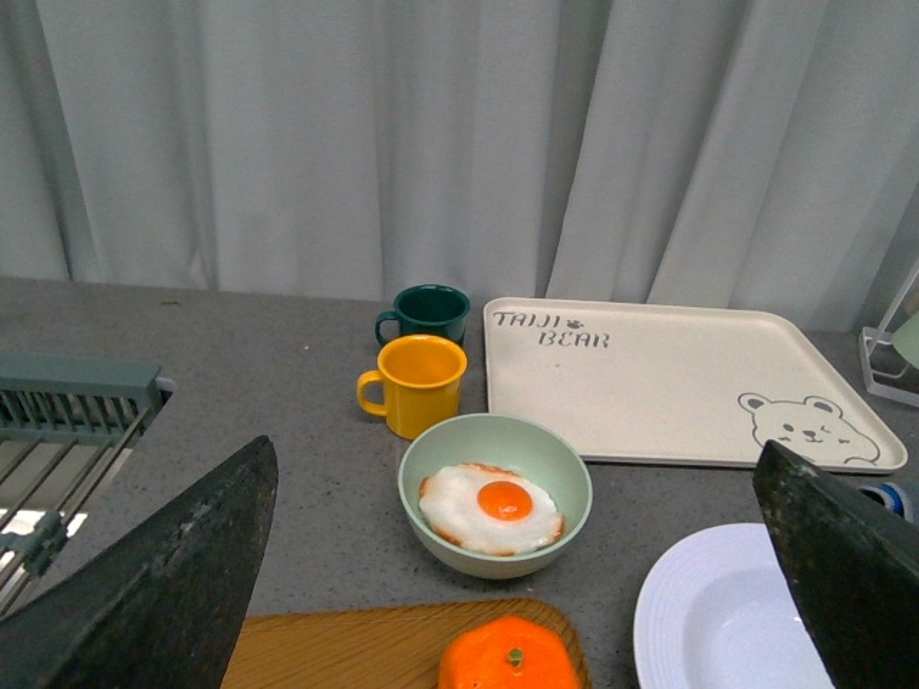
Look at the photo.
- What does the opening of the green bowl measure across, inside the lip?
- about 5 in
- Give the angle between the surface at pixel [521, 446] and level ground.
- about 65°
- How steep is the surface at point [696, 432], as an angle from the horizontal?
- about 1°
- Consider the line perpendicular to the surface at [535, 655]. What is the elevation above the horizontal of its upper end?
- about 83°
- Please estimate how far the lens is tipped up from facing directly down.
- about 58°
